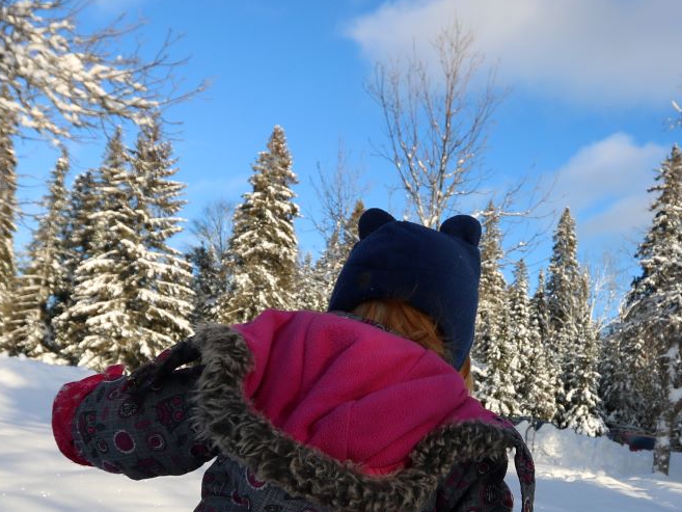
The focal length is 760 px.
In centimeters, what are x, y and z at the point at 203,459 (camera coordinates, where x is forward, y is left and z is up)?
(160, 28, -43)

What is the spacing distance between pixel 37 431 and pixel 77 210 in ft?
78.5

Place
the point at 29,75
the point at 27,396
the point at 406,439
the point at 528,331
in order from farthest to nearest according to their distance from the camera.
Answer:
the point at 528,331 > the point at 27,396 > the point at 29,75 > the point at 406,439

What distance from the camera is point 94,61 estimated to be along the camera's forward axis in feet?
29.2

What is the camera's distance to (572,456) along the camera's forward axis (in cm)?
2374

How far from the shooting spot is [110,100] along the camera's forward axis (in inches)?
350

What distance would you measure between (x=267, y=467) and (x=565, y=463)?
78.0ft

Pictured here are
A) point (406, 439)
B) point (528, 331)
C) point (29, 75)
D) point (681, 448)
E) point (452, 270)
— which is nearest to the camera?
point (406, 439)

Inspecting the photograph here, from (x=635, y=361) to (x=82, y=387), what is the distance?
19.4 m

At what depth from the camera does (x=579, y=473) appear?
16.4 m

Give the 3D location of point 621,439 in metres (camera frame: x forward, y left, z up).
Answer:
(32.57, -12.74, -8.31)

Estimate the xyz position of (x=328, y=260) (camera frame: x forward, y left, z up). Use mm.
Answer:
(24566, 291, -229)

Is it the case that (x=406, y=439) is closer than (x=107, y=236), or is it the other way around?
(x=406, y=439)

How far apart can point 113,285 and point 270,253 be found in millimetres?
5712

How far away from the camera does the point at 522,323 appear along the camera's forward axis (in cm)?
3701

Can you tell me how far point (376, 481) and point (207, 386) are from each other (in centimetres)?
36

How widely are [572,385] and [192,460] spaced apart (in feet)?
127

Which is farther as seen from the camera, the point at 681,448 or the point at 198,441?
the point at 681,448

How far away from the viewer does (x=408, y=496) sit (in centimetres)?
130

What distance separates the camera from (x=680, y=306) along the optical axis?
1677 cm

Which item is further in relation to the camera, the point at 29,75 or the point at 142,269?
the point at 142,269

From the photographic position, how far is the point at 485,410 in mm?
1477

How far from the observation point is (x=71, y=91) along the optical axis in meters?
8.78
